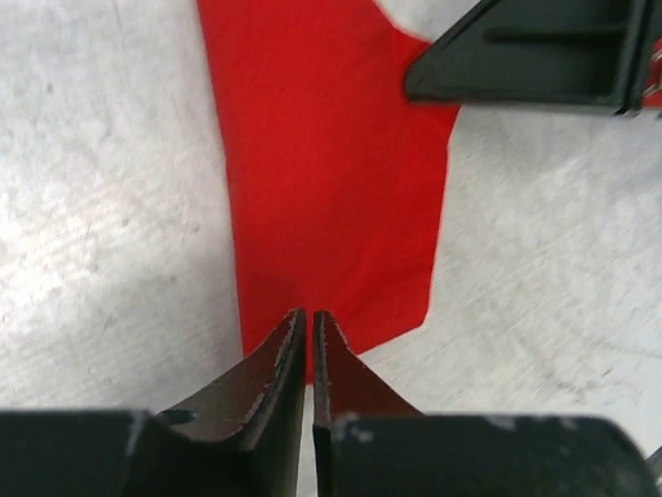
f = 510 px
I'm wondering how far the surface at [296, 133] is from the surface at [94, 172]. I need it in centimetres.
Roughly 7.2 cm.

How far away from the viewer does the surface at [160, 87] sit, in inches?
I'd estimate 7.1 in.

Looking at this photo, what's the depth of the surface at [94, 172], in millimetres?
About 172 mm.

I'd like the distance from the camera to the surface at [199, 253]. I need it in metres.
Maybe 0.183 m.

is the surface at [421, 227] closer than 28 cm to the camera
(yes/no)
yes

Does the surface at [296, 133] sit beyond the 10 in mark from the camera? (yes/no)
no

